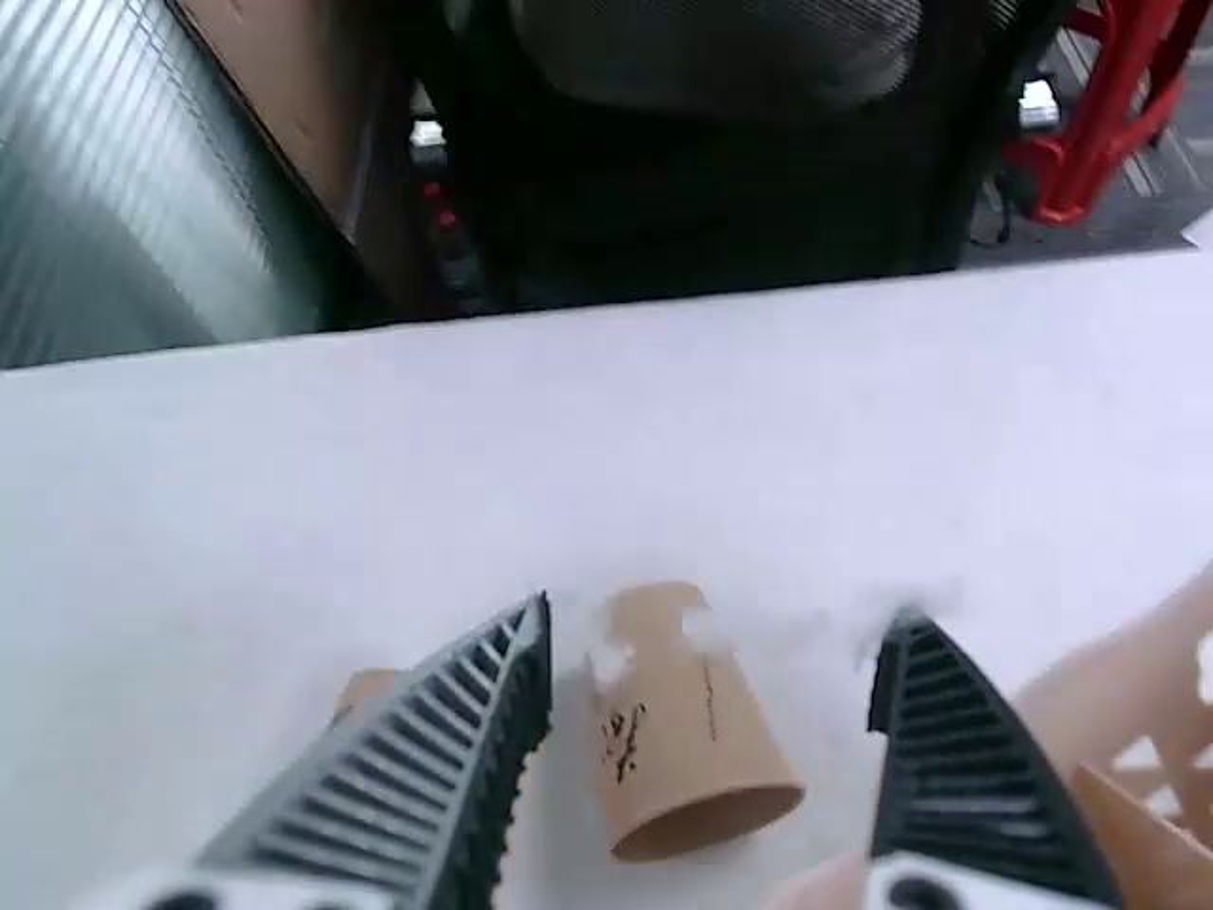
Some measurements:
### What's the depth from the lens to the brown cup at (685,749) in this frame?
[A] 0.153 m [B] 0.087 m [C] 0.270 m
[C] 0.270 m

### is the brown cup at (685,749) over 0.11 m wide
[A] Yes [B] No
[B] No

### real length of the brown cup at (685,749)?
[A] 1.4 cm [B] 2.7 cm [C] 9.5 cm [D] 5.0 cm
[C] 9.5 cm

